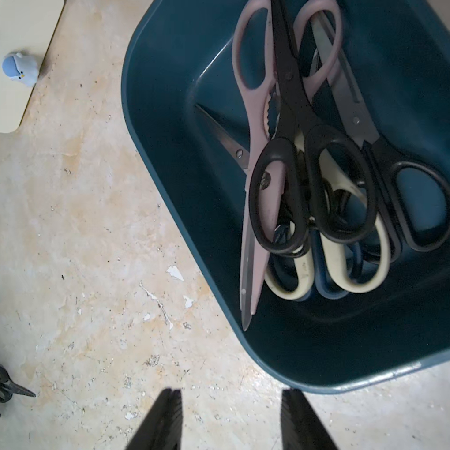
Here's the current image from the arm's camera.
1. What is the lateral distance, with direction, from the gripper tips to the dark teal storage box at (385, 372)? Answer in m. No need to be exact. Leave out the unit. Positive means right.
0.08
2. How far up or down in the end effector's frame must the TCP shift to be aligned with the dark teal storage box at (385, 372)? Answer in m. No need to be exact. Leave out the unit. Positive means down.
0.04
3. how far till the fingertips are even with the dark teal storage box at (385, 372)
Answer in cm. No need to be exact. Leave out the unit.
4
